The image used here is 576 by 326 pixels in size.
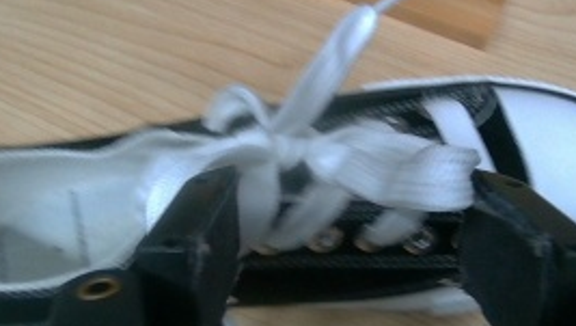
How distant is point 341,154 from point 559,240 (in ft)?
0.16

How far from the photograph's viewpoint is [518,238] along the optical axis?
0.251 feet

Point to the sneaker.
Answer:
[559, 145]

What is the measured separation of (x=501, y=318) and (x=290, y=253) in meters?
0.06

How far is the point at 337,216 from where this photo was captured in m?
0.12

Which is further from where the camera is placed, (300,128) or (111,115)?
(111,115)

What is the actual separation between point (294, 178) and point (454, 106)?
0.06 m

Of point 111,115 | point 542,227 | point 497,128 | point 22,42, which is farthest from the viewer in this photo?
point 22,42

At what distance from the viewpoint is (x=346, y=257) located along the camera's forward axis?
0.414ft

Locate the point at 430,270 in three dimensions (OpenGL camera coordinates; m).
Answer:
(0.037, -0.028, -0.119)

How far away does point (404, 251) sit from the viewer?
119 millimetres

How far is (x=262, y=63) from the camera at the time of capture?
0.752 ft

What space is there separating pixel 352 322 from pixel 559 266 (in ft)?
0.39

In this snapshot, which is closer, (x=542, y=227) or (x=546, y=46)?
(x=542, y=227)

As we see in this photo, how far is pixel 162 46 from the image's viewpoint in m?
0.24

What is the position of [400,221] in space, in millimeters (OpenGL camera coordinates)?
(27, -14, -112)

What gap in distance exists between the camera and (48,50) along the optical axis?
239 mm

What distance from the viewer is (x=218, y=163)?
10.8 centimetres
